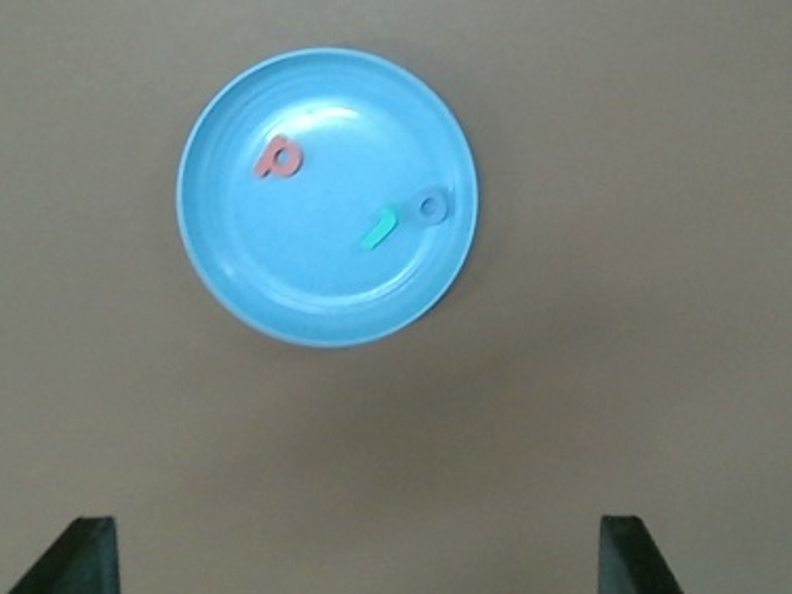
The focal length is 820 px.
Determine the physical width of the blue plate. [millimeters] 199
